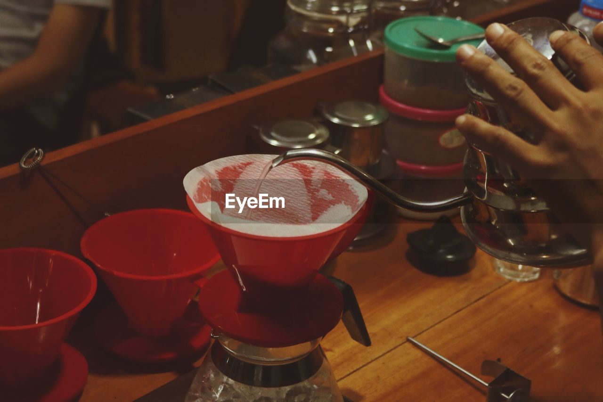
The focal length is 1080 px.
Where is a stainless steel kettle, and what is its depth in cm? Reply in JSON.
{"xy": [494, 182], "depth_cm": 74.0}
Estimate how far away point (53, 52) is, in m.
1.346
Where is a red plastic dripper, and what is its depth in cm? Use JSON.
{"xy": [150, 263], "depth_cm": 92.6}
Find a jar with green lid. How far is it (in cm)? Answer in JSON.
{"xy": [426, 62], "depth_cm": 107.7}
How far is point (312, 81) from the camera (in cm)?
108.6
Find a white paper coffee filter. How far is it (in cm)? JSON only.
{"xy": [287, 182], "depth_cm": 77.9}
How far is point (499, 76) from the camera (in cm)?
68.0
